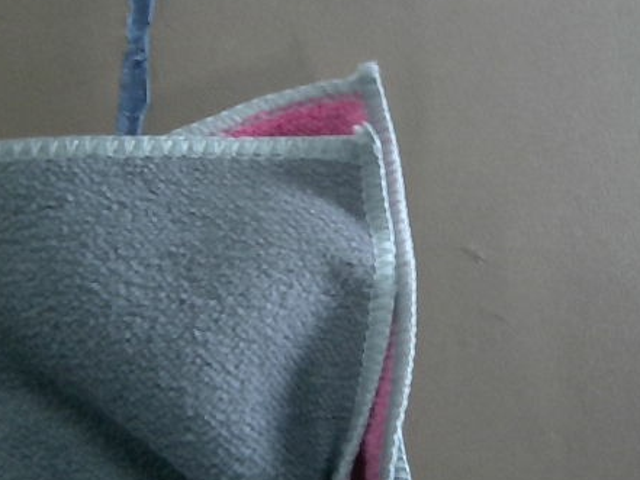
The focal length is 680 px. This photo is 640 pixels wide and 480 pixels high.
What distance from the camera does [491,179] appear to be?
8.45 inches

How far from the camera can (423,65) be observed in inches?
8.39

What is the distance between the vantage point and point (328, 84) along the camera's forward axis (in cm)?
19.9

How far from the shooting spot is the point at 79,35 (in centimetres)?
20.4

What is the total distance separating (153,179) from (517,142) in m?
0.115

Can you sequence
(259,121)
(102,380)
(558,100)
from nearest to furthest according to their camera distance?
(102,380)
(259,121)
(558,100)

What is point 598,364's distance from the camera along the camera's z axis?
21.7 centimetres

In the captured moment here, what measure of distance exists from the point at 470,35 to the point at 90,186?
0.126 metres

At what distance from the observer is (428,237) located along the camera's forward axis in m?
0.212

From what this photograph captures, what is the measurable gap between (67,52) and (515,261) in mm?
153

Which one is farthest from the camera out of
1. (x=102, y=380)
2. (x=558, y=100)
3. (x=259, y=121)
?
(x=558, y=100)

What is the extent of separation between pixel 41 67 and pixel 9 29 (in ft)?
0.049

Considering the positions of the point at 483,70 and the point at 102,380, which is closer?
the point at 102,380

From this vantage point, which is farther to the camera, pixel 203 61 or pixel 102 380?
pixel 203 61

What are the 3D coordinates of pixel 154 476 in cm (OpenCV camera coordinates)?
(-4.2, 6.0, 17.6)

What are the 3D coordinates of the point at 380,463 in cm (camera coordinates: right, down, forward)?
(1.6, 6.0, 18.5)

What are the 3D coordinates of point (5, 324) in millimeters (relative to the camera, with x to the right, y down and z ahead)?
(-80, 21, 175)

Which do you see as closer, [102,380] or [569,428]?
[102,380]

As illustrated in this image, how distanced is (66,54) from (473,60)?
5.01 inches

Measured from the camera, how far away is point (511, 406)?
0.701ft

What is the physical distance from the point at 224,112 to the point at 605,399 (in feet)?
0.493

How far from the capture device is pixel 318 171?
0.625 feet

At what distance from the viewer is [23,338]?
174mm
